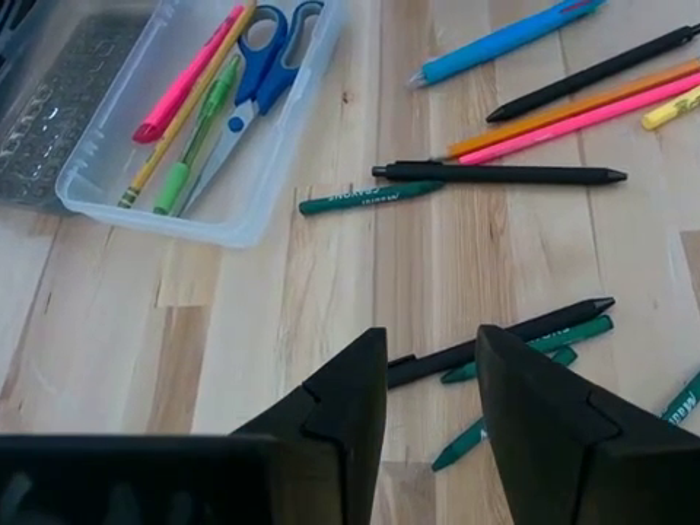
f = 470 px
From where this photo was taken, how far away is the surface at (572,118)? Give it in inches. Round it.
Measured from the camera, the surface at (572,118) is 11in away.
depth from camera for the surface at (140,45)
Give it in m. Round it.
The range from the camera to the surface at (140,45) is 0.35m.
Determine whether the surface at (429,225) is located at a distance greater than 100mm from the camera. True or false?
true
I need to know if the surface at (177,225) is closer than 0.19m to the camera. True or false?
false
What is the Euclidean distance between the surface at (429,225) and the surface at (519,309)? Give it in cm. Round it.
The surface at (429,225) and the surface at (519,309) are 7cm apart.
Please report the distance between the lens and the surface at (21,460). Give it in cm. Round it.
The surface at (21,460) is at a depth of 4cm.
